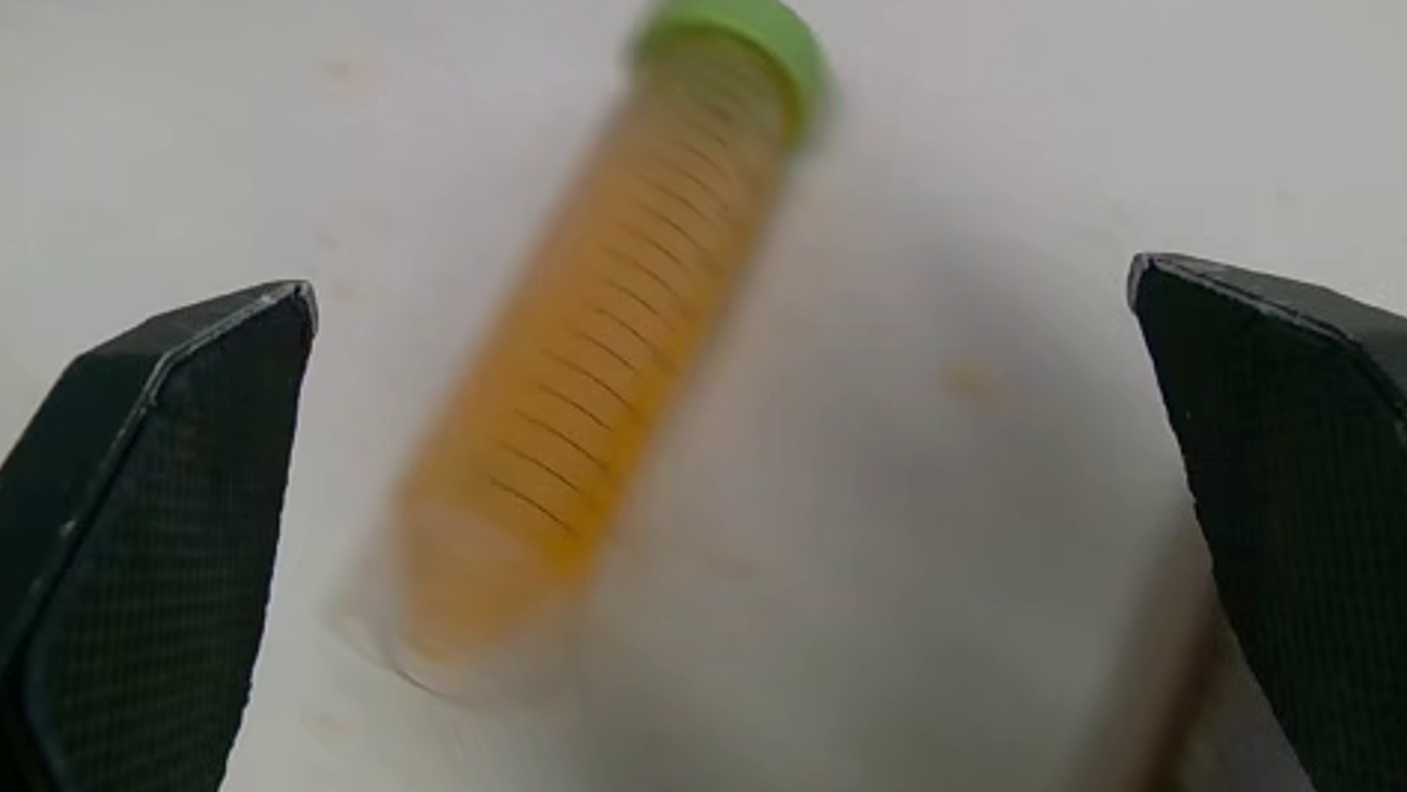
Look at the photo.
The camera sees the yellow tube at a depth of 7 inches.
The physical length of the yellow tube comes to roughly 5 inches.
